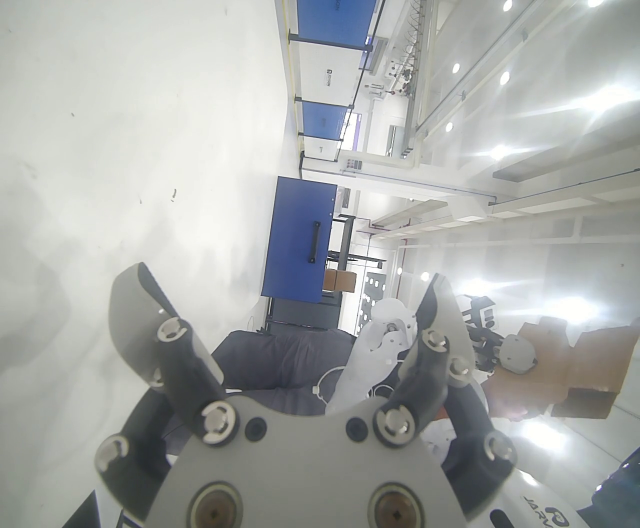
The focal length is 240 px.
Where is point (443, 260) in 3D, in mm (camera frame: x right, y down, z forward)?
(3581, -81, 6383)

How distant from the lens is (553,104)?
334.0cm

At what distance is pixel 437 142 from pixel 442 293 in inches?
281.62

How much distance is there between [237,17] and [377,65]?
22.171 ft

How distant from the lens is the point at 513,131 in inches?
161.30

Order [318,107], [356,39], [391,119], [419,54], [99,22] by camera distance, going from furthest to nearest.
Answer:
1. [391,119]
2. [419,54]
3. [318,107]
4. [356,39]
5. [99,22]

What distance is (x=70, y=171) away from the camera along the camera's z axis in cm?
11.0

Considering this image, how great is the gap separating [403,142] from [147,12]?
6.901 m

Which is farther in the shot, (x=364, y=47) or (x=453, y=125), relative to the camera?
(x=453, y=125)

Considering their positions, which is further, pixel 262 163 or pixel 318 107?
pixel 318 107

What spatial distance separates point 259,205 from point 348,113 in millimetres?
4718

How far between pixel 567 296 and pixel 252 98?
5.836 metres

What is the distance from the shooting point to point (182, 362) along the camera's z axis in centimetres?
7.0

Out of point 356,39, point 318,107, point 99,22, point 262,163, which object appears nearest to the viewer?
point 99,22

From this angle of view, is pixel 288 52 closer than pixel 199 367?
No

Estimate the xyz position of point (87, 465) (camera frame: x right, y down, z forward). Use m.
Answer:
(-0.145, 0.130, 0.138)

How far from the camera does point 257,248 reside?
1.949 feet

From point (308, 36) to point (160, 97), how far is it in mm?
3956

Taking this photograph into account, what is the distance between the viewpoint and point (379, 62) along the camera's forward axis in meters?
5.178

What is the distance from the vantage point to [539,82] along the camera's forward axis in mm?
3410

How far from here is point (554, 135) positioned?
3522 millimetres

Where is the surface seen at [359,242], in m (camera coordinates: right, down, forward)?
(1.503, -0.666, 7.427)

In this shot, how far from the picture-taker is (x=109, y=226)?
0.462ft
